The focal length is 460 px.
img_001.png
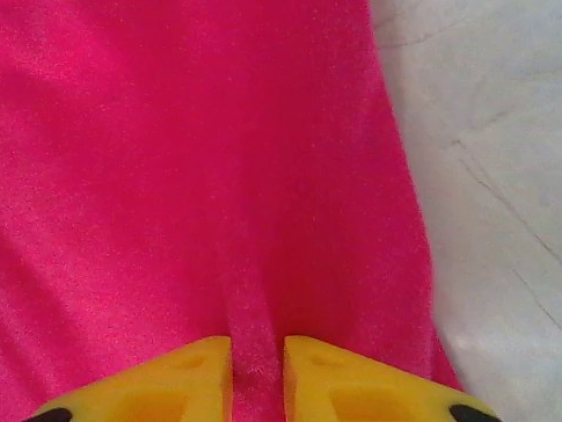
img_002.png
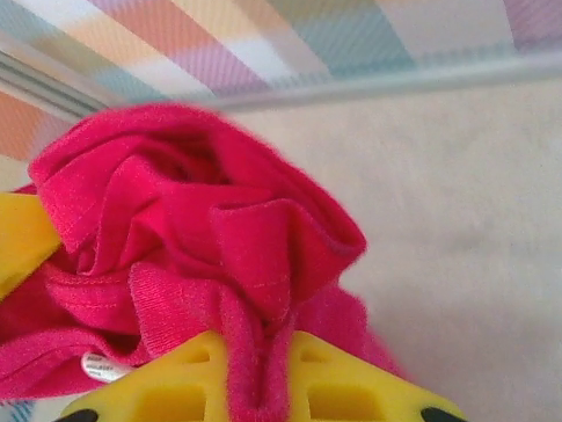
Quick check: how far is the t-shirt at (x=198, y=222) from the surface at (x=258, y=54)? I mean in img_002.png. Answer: about 42.2 cm
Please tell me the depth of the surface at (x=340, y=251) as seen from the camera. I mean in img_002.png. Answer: about 9.4 cm
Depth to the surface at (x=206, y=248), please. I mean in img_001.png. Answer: about 11.4 cm
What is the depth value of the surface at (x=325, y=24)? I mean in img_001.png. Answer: about 9.5 cm
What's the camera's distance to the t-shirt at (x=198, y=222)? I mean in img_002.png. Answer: about 9.5 cm
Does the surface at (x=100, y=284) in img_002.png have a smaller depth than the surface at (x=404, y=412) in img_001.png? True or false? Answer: false
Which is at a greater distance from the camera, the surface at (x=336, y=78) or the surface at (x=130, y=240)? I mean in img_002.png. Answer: the surface at (x=336, y=78)
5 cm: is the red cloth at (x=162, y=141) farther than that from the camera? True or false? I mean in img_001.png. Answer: true
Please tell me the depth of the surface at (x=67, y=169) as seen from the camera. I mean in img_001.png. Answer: about 12.3 cm
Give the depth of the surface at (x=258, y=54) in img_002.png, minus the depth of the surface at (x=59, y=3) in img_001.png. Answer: 37.5 cm
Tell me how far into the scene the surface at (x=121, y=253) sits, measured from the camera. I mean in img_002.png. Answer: about 11.6 cm
